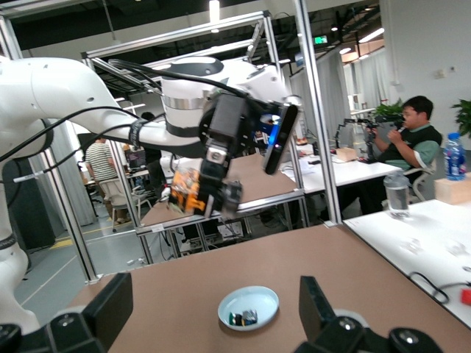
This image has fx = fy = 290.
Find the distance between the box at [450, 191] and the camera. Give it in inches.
48.8 in
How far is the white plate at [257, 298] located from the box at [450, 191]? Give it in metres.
0.998 m
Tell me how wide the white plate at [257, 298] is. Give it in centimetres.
17.8 cm
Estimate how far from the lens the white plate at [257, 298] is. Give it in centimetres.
87.4 cm
